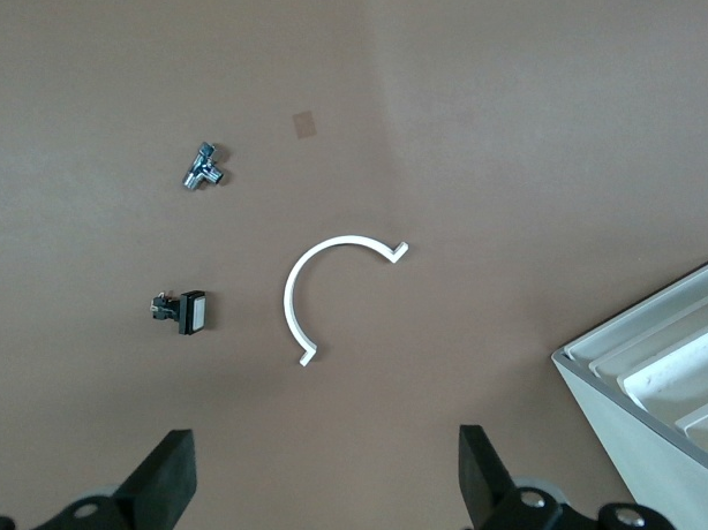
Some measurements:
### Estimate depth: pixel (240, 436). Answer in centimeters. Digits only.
59.1

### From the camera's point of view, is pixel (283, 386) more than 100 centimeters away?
No

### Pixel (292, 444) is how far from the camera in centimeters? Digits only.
59.3

